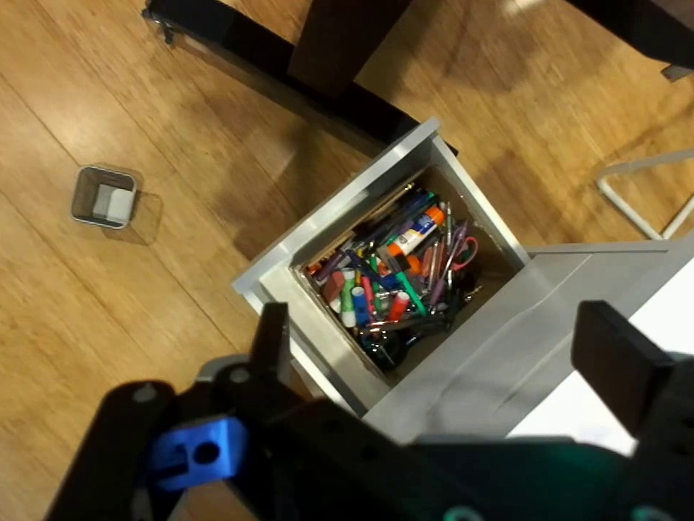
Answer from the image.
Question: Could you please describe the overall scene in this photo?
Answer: The camera looks down past dark gripper parts at an open grey drawer filled with a jumble of colourful stationery. The floor is light brown wood, and a small dark mesh container with something white inside stands on it to the left. Dark furniture legs are visible near the top of the view.

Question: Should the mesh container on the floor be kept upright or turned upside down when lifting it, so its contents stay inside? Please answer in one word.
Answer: Upright

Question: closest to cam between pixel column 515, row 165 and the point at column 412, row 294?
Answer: The point at column 412, row 294

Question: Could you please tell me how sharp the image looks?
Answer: Slightly soft and blurry

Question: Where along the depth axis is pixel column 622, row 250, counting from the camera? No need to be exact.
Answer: 21 inches

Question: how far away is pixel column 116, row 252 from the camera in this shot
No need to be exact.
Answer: 40 inches

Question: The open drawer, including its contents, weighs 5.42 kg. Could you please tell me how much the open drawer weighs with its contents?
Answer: The open drawer weighs 5.42 kg with its contents.

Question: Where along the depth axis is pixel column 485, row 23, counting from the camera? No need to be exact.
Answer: 47 inches

